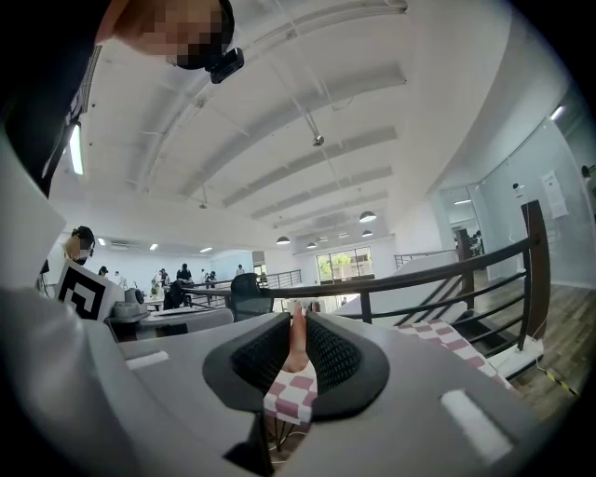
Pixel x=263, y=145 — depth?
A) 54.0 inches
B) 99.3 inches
B) 99.3 inches
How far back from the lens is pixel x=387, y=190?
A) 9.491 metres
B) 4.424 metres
B) 4.424 metres
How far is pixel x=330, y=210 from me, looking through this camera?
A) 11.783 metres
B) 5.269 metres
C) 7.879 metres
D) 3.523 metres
B) 5.269 metres
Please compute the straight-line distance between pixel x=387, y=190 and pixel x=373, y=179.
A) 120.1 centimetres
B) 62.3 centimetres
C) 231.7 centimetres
A) 120.1 centimetres
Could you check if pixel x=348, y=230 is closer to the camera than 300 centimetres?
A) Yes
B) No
B) No
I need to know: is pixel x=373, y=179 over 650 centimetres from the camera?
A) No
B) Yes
A) No
